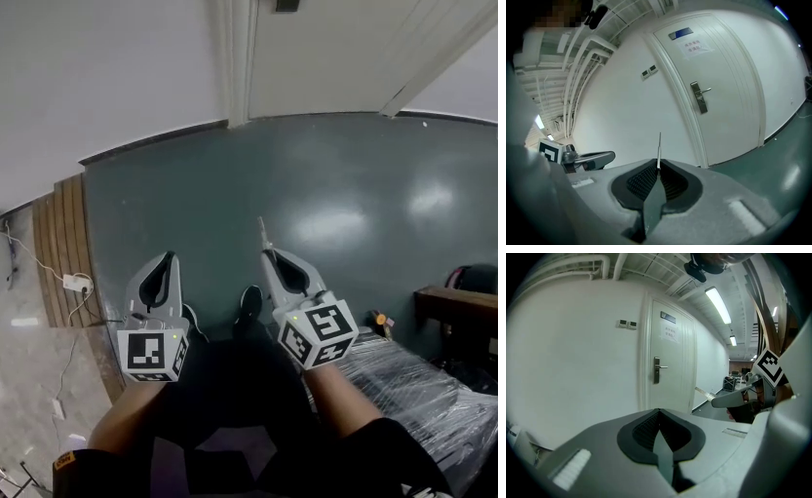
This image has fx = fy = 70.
Of the spot at 688,159 and the spot at 635,149, which is a longer way from the camera?
Answer: spot at 635,149
What is the depth value of the spot at 598,121, in cm? No need to be exact. Leave out the unit.
Answer: 119
Which one's further back, the spot at 618,133 or the spot at 700,88?
Answer: spot at 618,133
dist the spot at 598,121 to the spot at 656,133, in cm? No need to be exact. Leave out the unit.
Answer: 123
Quick check: how far is the spot at 688,159 from the spot at 635,149, in cm? No need to be exact. Leave out the unit.
Answer: 81
Tell me the distance between the spot at 618,133 and the spot at 624,133. Measure in cm. No need to be exact. Leave out the unit.
Answer: 14
